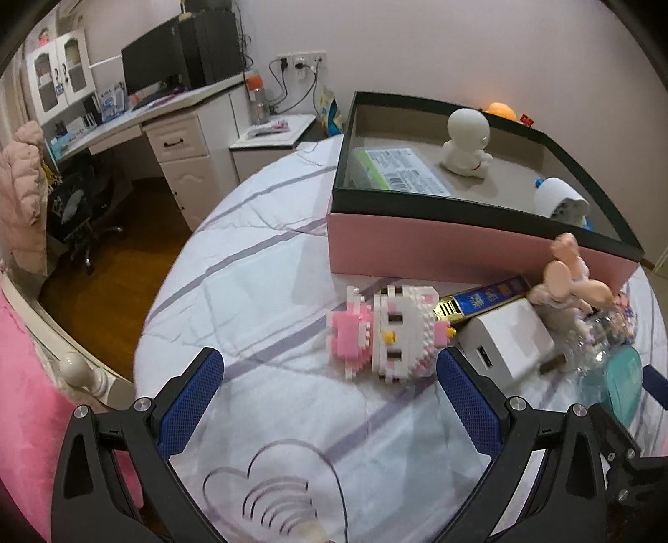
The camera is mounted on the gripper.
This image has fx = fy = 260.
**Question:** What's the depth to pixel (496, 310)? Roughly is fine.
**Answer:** 11 cm.

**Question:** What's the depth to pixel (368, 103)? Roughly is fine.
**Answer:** 26 cm.

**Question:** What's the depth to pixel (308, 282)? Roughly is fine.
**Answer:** 15 cm.

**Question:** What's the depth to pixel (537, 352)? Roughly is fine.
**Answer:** 10 cm.

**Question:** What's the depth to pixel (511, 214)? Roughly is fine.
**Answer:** 10 cm.

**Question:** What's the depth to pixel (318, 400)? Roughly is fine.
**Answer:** 11 cm.

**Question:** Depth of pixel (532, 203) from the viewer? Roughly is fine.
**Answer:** 20 cm.

